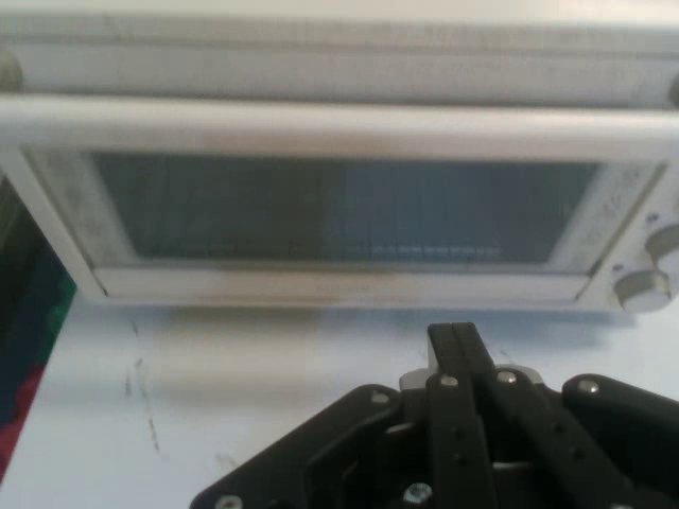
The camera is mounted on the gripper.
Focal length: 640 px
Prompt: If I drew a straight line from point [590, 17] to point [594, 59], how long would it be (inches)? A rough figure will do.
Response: It's about 1in.

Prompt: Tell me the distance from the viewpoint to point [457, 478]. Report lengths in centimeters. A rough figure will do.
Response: That's 10cm.

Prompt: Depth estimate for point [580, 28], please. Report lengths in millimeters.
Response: The depth is 319mm.

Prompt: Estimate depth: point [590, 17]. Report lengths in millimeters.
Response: It's 318mm away.

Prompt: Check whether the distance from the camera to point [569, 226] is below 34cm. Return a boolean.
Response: false

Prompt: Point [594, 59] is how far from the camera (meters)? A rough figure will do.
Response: I'd estimate 0.33m.

